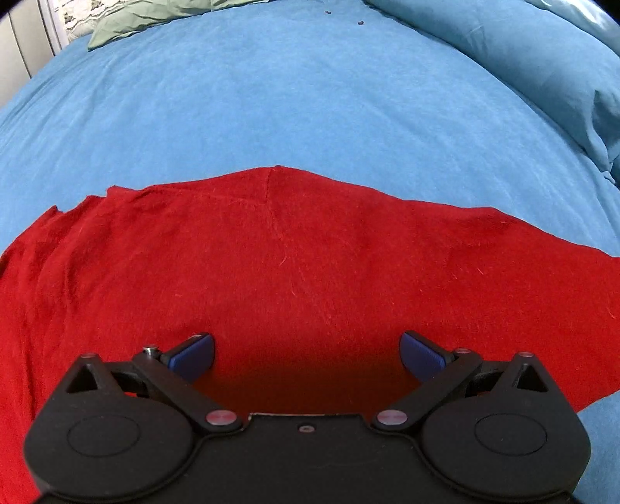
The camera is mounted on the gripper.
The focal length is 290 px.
camera to the spot at (460, 244) distance pls
Reply in plain English.
Answer: Somewhere near 17.2 centimeters.
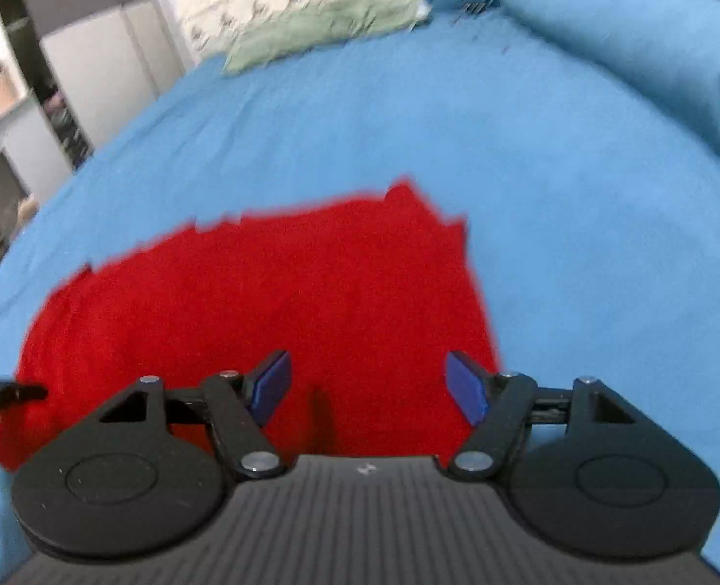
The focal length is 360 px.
camera to the spot at (154, 222) distance pls
Reply in plain English.
Answer: Somewhere near 38.0 centimeters.
